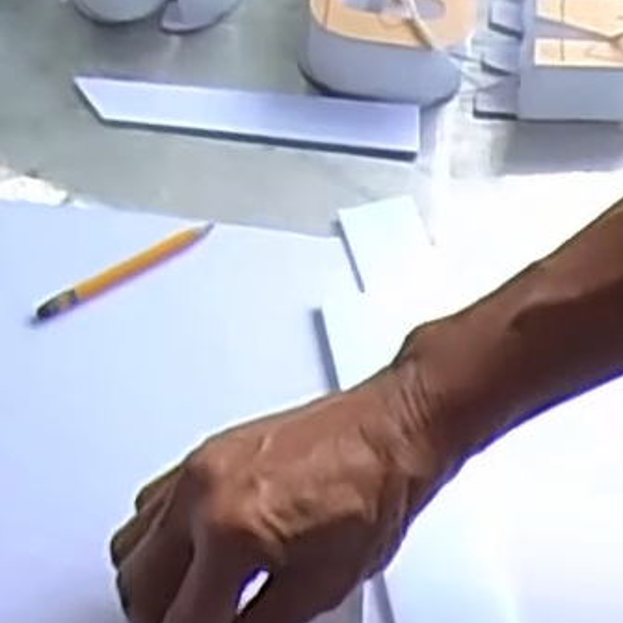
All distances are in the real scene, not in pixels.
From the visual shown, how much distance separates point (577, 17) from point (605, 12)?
0.64 inches

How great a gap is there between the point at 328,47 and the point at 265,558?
30.8cm

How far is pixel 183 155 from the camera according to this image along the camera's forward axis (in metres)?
0.630

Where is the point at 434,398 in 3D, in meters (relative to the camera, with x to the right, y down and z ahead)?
(0.042, 0.030, 0.417)

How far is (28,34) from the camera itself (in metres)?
0.654

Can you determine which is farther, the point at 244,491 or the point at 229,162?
the point at 229,162

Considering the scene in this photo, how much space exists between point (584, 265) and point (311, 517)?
125mm

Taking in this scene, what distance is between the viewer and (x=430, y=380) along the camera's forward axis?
423mm

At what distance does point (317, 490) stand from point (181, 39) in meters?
0.335

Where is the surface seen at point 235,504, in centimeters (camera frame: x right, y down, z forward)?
(-2.5, 6.5, 40.7)

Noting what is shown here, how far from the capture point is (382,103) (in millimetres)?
637

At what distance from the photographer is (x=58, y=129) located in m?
0.636

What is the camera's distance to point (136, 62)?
25.41 inches

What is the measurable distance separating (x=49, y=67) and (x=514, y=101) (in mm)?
247

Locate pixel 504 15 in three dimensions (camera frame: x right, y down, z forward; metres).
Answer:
(0.109, -0.167, 0.681)

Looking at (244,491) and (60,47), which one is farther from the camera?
(60,47)

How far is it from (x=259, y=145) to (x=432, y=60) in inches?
3.89

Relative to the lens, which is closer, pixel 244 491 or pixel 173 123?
pixel 244 491

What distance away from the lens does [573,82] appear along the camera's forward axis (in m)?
0.625

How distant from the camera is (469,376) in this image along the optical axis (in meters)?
0.415

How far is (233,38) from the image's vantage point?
669 mm
